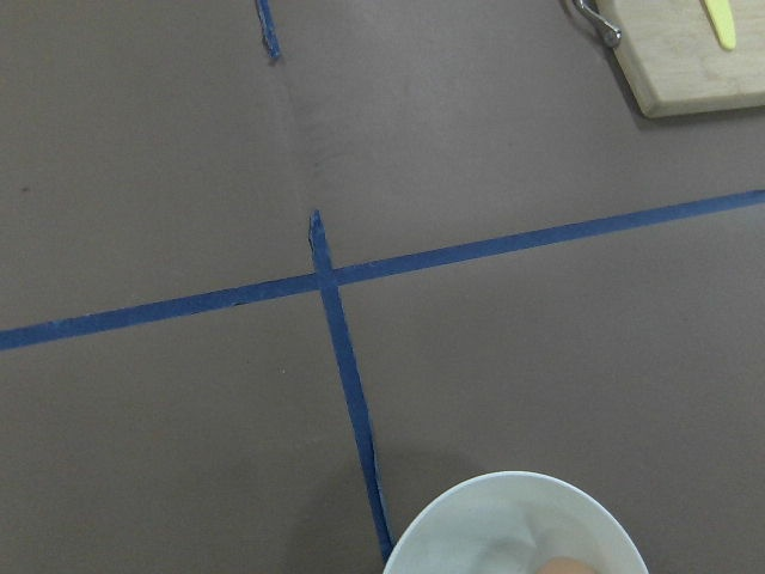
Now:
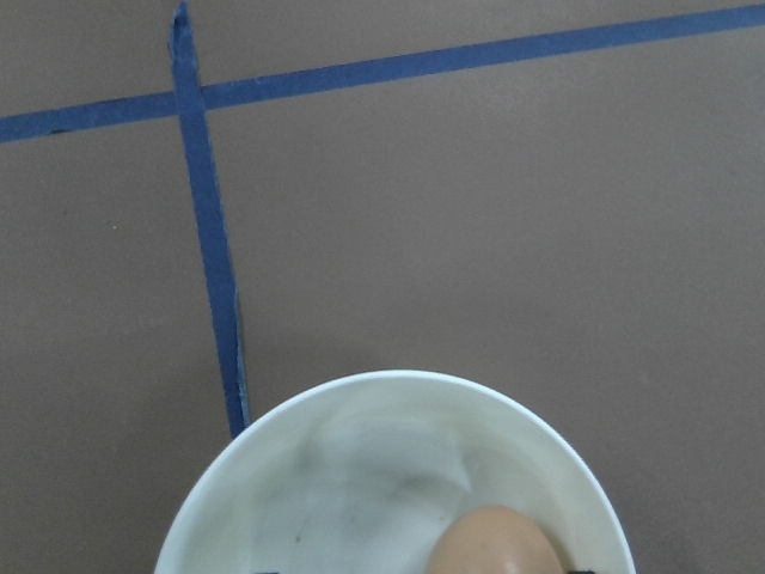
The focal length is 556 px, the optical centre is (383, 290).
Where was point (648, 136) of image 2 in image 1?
[629, 296]
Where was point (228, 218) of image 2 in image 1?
[359, 362]
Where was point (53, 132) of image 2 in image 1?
[235, 304]
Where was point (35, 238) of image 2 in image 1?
[228, 381]
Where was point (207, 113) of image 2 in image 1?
[339, 287]
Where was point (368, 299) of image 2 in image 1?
[457, 416]
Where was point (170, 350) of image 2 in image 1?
[327, 458]
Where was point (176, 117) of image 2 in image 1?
[318, 291]
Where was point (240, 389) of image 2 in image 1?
[378, 484]
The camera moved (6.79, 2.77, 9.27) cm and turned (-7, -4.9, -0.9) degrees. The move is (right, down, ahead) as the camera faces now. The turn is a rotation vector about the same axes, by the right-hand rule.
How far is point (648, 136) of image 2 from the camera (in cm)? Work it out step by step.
In image 1: (629, 296)
Lens distortion: small
Without the rotation = (629, 296) rotated by (7, 4.9, 0.9) degrees = (690, 231)
Shift in y = 231 − 136 = 95 px
Pixels from centre = 231 − 290 = -59 px
Depth = (focal length × move down − pixels from centre × move ahead) / shift = (556 × 2.77 − (-59) × 9.27) / 95 = (1540.12 − (-546.93)) / 95 = 2087.05 / 95 = 22.0 cm
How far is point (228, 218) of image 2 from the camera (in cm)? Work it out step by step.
In image 1: (359, 362)
Lens distortion: small
Without the rotation = (359, 362) rotated by (7, 4.9, 0.9) degrees = (406, 294)
Shift in x = 406 − 228 = 178 px
Pixels from centre = 406 − 383 = 23 px
Depth = (focal length × move right − pixels from centre × move ahead) / shift = (556 × 6.79 − 23 × 9.27) / 178 = (3775.24 − 213.21) / 178 = 3562.03 / 178 = 20.0 cm
